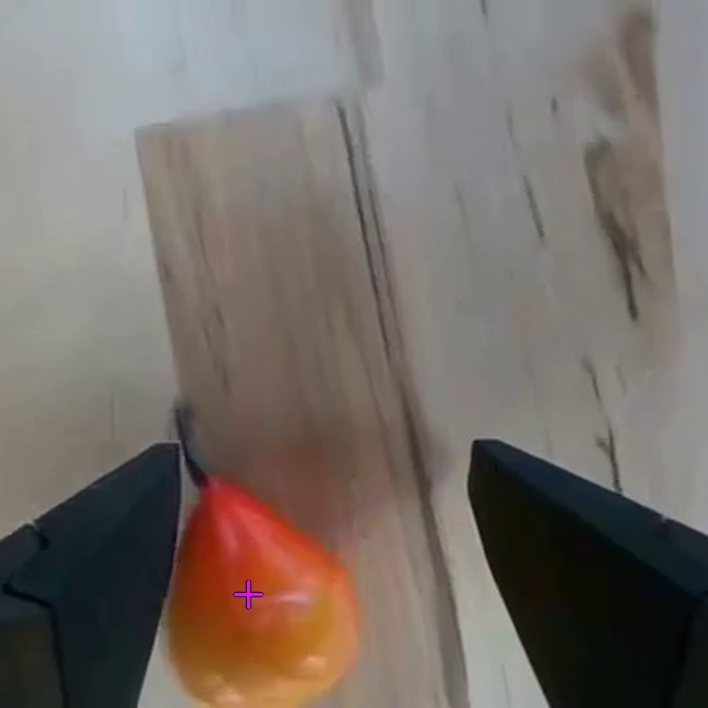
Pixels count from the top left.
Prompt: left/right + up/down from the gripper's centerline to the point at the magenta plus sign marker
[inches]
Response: left by 0.6 and down by 0.5

